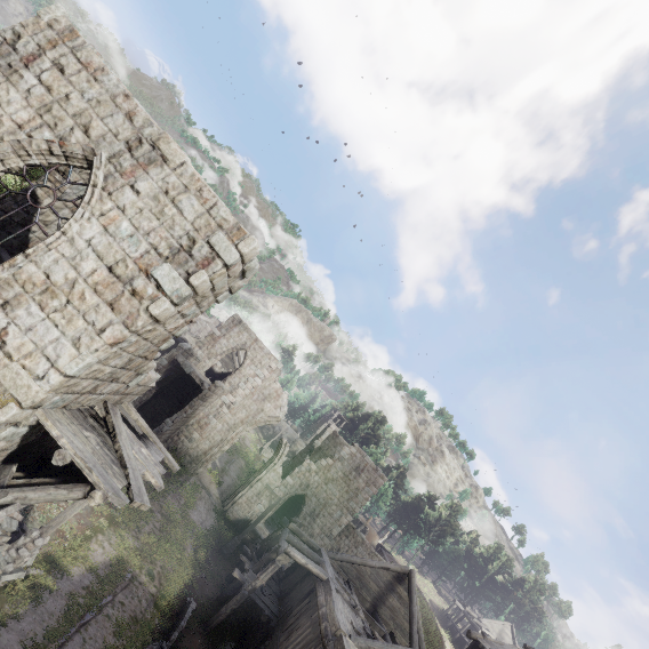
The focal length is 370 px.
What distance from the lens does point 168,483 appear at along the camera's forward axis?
2404cm

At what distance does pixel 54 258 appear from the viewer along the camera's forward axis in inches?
262

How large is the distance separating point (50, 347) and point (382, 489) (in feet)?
247

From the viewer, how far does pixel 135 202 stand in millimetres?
7114

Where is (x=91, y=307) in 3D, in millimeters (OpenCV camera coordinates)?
(-4083, -276, 6614)

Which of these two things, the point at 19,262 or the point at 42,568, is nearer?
the point at 19,262

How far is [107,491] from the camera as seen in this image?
6.71 meters

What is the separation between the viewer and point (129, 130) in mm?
7358

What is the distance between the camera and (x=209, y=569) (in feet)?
67.9

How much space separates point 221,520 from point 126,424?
1998 cm

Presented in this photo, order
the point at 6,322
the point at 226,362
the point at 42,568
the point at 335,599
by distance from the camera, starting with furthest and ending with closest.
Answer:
the point at 226,362 > the point at 335,599 > the point at 42,568 > the point at 6,322

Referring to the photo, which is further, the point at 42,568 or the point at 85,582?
the point at 85,582

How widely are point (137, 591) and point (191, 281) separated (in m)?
15.1

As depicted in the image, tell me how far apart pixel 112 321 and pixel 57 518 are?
947cm

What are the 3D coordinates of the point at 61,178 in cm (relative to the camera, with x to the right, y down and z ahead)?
(-720, -396, 1044)

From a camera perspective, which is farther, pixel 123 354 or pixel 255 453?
pixel 255 453

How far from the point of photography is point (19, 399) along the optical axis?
610cm

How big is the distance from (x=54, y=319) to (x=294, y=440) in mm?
59802

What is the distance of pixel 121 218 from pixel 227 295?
9.11 feet

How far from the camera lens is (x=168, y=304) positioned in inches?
269

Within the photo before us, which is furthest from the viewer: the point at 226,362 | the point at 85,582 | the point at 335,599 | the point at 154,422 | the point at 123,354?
the point at 226,362

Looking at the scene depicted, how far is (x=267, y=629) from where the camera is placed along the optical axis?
16472 mm

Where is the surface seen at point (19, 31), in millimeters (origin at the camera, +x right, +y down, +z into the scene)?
(-5734, -5509, 7309)
